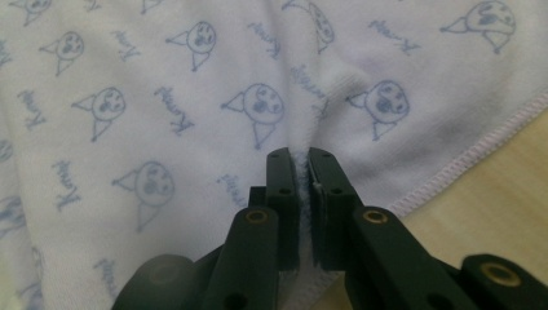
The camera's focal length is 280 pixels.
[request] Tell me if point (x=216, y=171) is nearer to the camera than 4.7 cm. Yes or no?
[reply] No
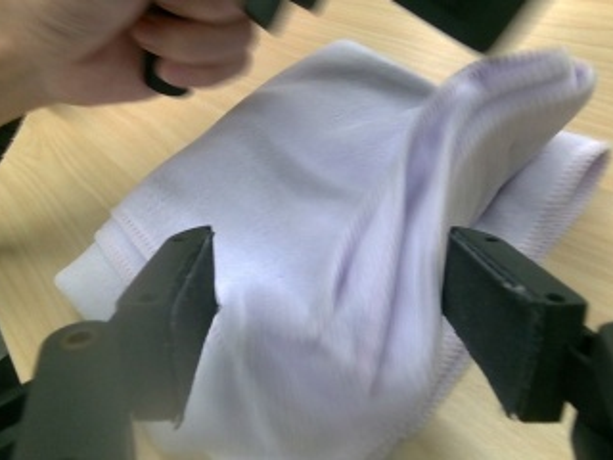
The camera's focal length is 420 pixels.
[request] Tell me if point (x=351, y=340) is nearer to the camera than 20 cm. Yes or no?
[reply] Yes
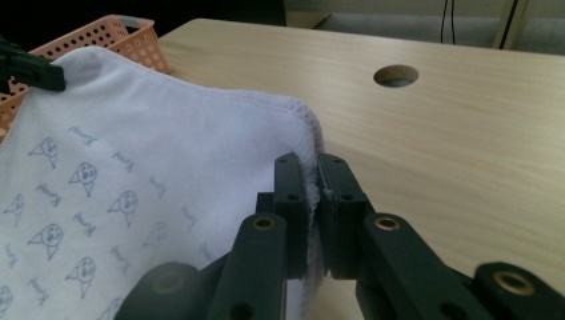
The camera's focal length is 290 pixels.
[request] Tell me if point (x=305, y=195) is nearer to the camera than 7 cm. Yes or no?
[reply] No
